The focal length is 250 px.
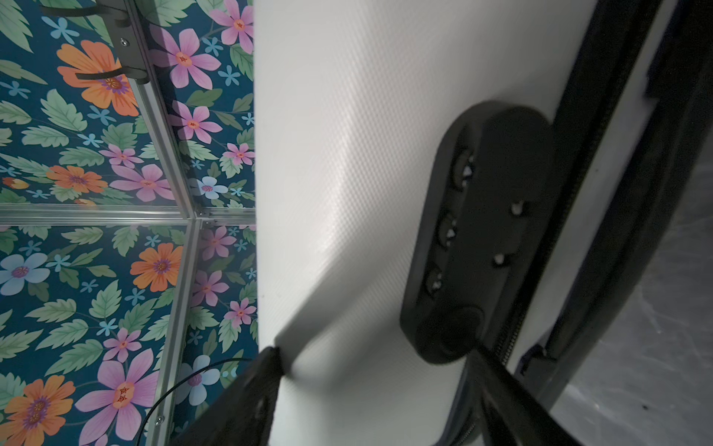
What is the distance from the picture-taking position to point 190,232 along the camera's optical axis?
2.162ft

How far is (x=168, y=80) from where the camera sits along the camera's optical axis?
42.3 cm

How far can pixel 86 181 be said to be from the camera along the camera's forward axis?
52.8 centimetres

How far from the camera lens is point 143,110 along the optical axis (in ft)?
1.362

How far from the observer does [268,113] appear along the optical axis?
0.076 metres

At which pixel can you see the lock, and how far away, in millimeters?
(478,231), 68 millimeters

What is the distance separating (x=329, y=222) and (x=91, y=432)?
709mm

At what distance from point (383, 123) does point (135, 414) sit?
2.371ft

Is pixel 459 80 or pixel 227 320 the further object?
pixel 227 320

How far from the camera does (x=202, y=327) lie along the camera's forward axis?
592 mm

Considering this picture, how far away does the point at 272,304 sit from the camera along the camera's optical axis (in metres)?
0.090

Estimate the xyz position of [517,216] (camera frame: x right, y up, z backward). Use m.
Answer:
(0.042, 0.000, -0.072)

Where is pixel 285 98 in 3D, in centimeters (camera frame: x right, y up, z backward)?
(-2.4, 3.0, -6.9)

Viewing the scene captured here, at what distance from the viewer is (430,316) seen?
0.247ft

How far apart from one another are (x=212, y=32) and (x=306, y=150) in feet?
1.542

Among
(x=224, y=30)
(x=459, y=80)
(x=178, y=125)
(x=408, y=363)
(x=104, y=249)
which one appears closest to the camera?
(x=459, y=80)

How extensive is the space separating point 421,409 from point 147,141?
0.649 metres

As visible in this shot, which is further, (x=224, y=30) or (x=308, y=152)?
(x=224, y=30)
